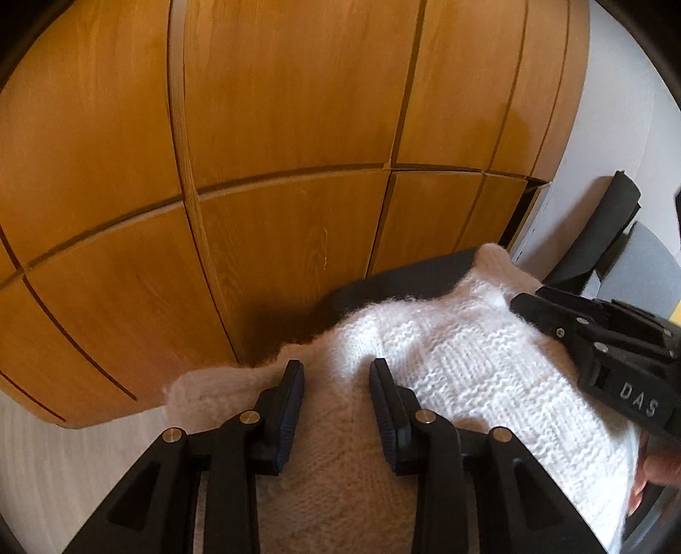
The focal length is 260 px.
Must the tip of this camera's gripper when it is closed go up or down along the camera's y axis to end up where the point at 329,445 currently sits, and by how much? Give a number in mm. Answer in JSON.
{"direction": "down", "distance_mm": 24}

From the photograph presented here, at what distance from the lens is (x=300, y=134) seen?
0.301m

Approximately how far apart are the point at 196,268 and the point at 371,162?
1.079 ft

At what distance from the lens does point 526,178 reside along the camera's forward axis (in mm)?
685

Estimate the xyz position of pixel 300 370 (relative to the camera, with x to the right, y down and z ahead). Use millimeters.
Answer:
(-16, 34, 111)

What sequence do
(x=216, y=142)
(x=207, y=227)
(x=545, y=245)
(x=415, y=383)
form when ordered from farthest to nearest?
(x=545, y=245) → (x=207, y=227) → (x=216, y=142) → (x=415, y=383)

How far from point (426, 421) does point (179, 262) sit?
0.390 m

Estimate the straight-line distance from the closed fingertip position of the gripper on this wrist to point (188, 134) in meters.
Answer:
0.301

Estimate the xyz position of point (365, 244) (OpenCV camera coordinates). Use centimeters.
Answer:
(5.8, -10.1, 51.9)

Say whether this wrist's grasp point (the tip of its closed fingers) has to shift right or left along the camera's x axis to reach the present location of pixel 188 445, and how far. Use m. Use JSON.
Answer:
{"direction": "left", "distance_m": 0.048}

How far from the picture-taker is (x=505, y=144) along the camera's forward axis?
0.500m

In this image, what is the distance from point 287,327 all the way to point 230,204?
0.330 m

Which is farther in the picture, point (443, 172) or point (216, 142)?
point (443, 172)

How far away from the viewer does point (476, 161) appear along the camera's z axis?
1.635ft

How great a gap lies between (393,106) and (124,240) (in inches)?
17.55

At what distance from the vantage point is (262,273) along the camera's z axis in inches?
17.43

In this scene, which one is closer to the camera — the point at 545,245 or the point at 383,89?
the point at 383,89

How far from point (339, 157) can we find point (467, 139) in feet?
1.039

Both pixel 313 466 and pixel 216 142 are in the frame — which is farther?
pixel 216 142

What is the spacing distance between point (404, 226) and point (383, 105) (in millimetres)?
275

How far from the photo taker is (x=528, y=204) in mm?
822

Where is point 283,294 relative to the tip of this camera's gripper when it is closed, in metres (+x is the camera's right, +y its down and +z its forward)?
(-0.104, -0.034, 0.374)

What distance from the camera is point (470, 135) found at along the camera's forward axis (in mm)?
430

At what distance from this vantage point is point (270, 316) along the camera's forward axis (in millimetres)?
530

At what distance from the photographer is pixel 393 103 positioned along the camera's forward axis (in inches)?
12.55

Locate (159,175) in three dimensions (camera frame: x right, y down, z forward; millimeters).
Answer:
(-220, -147, 243)

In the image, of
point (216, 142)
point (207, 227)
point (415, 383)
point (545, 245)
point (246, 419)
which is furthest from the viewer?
point (545, 245)
